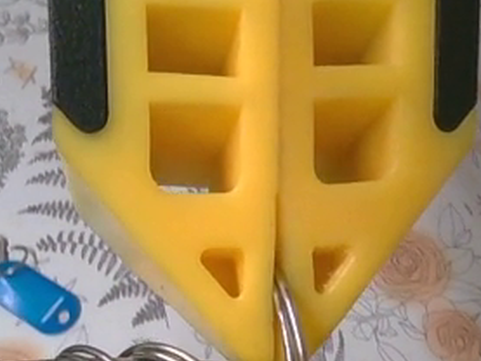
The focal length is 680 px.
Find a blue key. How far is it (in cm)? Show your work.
Position in the image: (49, 306)
Edges: (19, 316), (45, 277)
Apparent size = √((45 − 19)² + (316 − 277)²) = 47 px
Actual size ≈ 2.0 cm
Depth = focal length × actual size / apparent size = 680 × 2.0 / 47 = 28.9 cm
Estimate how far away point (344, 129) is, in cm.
8.9
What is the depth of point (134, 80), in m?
0.076
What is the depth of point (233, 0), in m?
0.077
